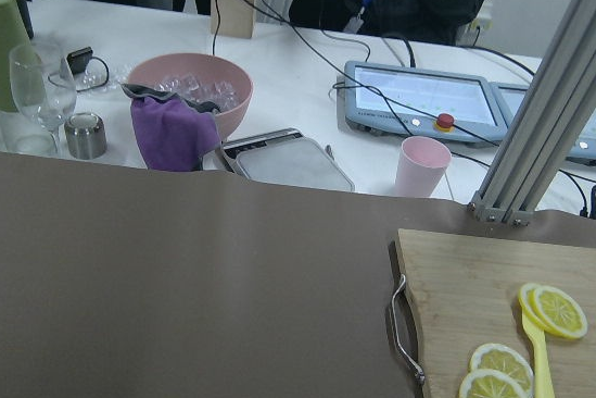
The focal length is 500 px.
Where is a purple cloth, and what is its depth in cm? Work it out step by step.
Position in the image: (174, 135)
Edge pixels: (136, 134), (218, 134)
Size in the image = 218 − 136 = 82 px
Real size ≈ 12.0 cm
Depth = focal length × real size ÷ size in the image = 500 × 12.0 ÷ 82 = 73.2 cm
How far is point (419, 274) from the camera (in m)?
0.523
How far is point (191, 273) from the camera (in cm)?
51.3
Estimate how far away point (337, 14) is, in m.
1.357
